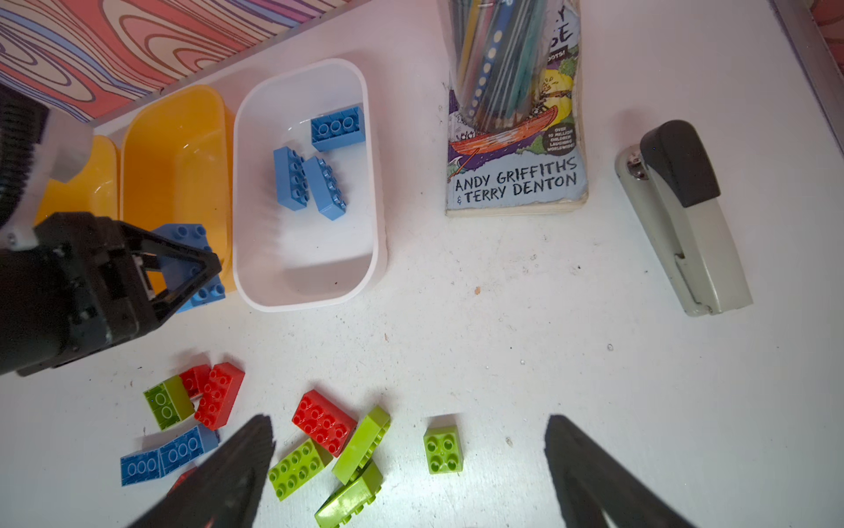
If this photo were rotated a quarter turn clockwise, would the green lego at 370,431 end up below or above the grey stapler?
Options: above | below
above
Which way, left or right in the image, would the green lego at 370,431 be shoved if the grey stapler were pushed straight into it?
Options: right | left
left
If y increases upward from the bottom of the image, is the y of the grey stapler minus the y of the green lego at 370,431 negative or positive?
Options: positive | negative
positive
Suppose the blue lego at 338,129 and the grey stapler were aligned directly in front of the lens, one behind the other. Which would hide the other, the grey stapler or the blue lego at 338,129?
Options: the blue lego | the grey stapler
the grey stapler
